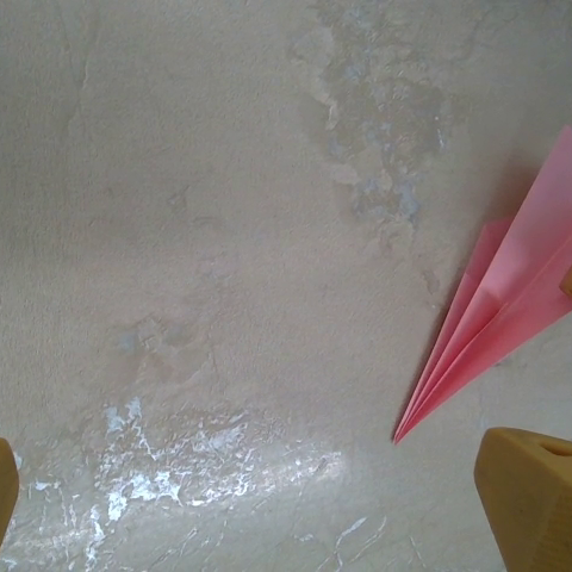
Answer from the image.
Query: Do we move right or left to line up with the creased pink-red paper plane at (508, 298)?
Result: Right.
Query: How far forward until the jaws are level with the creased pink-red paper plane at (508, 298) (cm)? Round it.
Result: About 17 cm.
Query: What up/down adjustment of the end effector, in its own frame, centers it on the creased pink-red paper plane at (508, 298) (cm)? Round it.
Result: 5 cm down.
